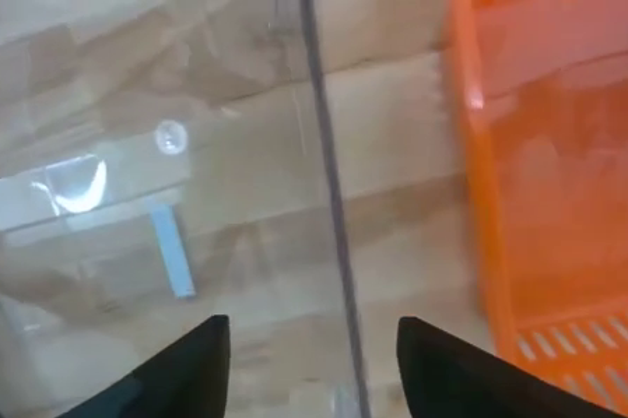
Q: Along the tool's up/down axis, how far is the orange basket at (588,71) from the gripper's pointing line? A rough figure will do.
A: 6 centimetres up
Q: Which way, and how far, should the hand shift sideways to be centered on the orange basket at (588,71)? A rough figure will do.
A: 10 centimetres right
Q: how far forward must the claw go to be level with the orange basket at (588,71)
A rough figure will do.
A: 8 centimetres
